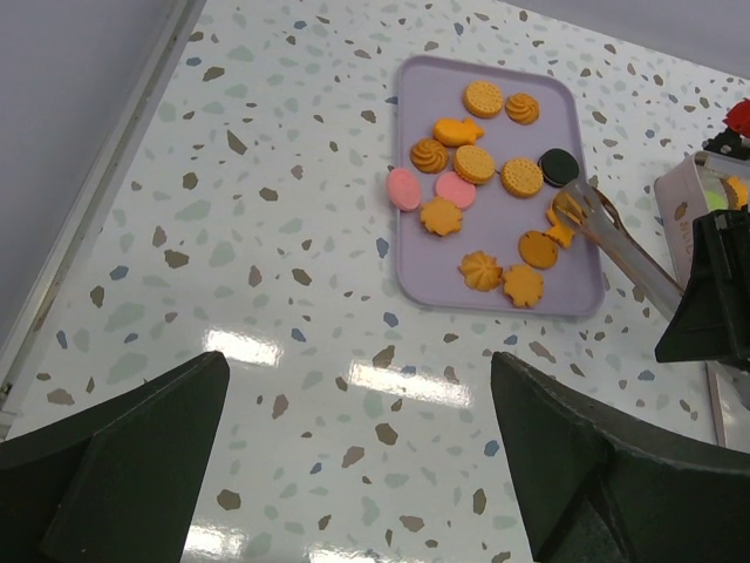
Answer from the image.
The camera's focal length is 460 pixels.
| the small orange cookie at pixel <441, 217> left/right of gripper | Right |
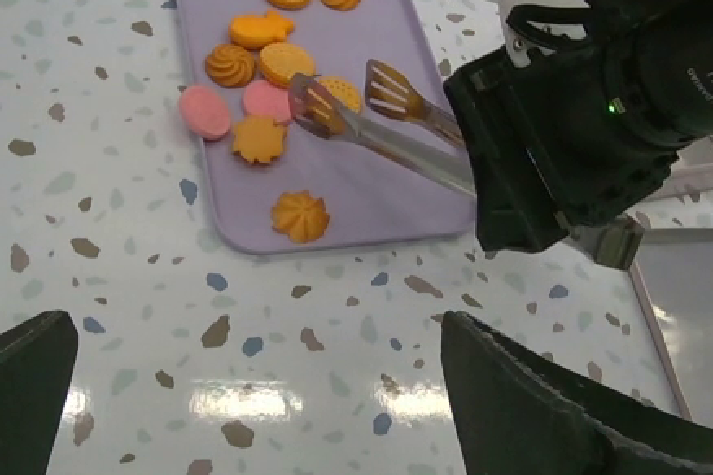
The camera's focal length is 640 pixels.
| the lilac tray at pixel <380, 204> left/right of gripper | Right |
